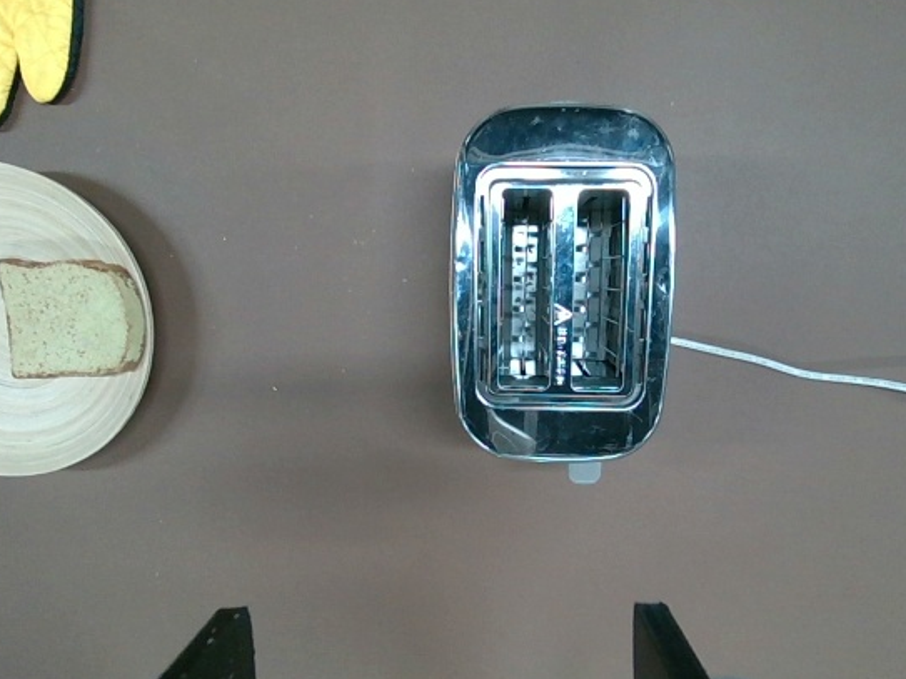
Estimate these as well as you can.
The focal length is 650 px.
<question>how wide is the slice, more than 20 cm? True or false?</question>
<answer>False</answer>
<question>Find the distance between the slice and the camera.</question>
<answer>Approximately 63.5 cm</answer>
